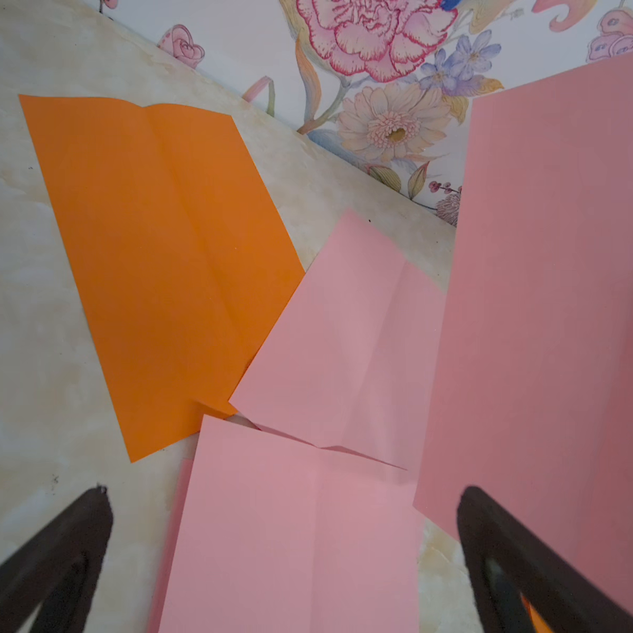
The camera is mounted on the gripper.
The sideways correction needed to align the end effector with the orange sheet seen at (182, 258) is 0.09 m left.
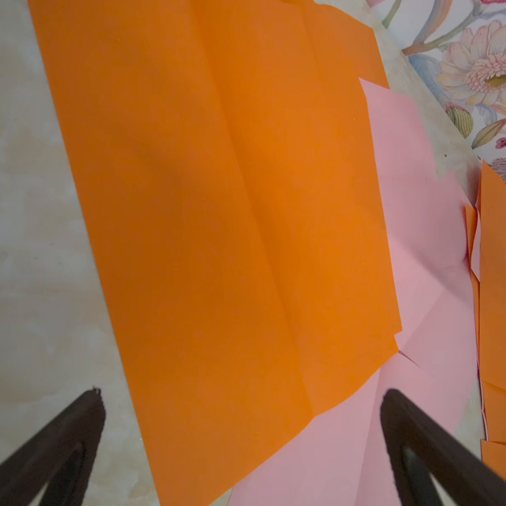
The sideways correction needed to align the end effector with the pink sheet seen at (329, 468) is 0.06 m right.
